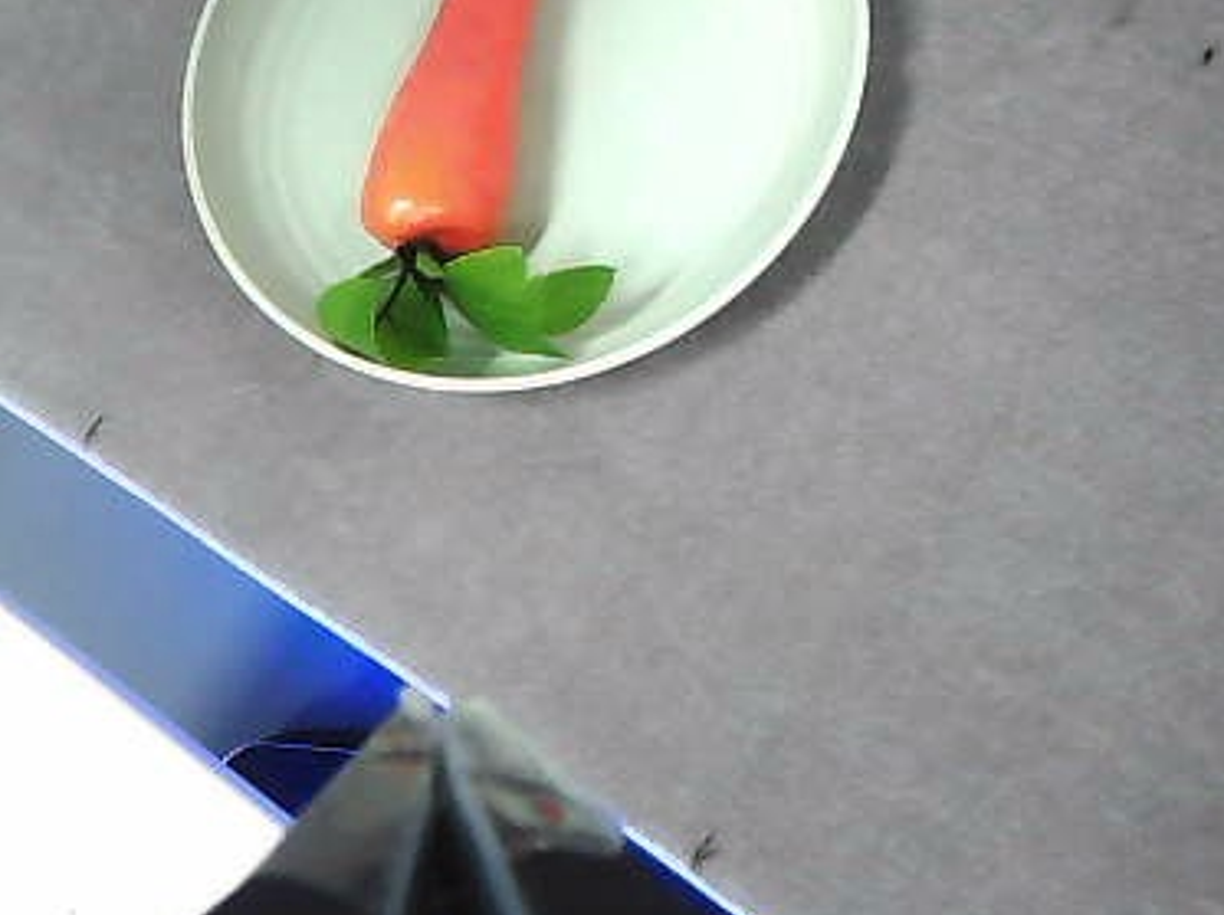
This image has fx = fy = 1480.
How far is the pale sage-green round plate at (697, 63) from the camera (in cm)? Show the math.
Real size: about 19.9 cm
Edges: (188, 75), (861, 75)
Size in pixels = 861 - 188 = 673 px
Distance from the camera = focal length * real size / size in pixels = 1480 * 19.9 / 673 = 43.8 cm
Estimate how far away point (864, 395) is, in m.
0.393
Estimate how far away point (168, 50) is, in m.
0.485
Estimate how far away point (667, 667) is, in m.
0.387
